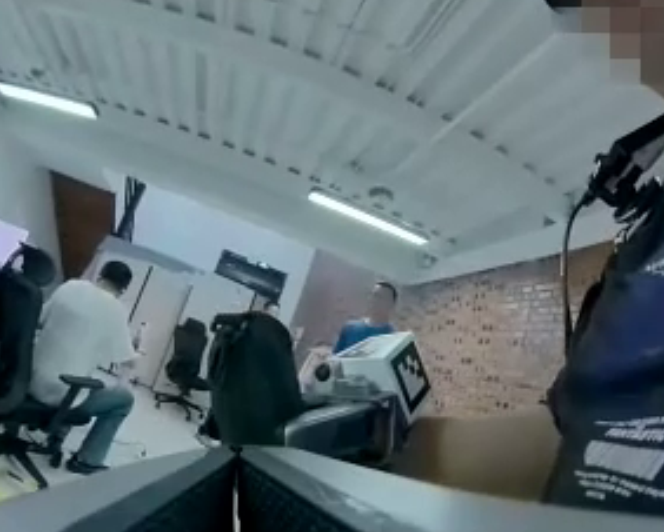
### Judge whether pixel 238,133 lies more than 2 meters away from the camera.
yes

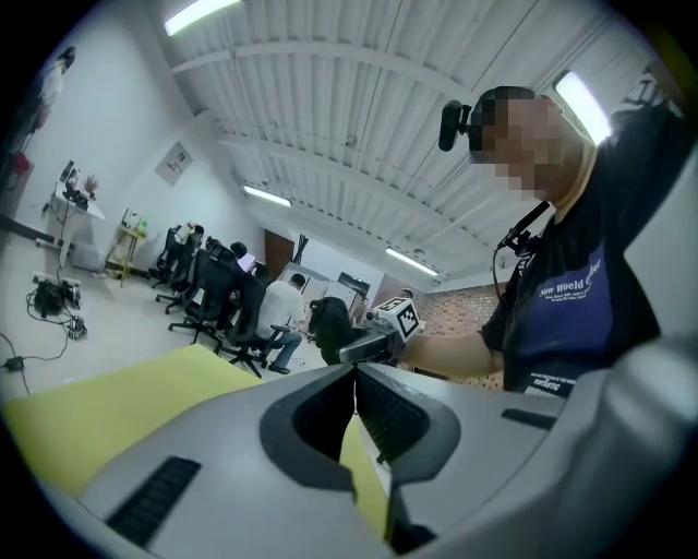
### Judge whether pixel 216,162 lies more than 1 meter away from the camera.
yes

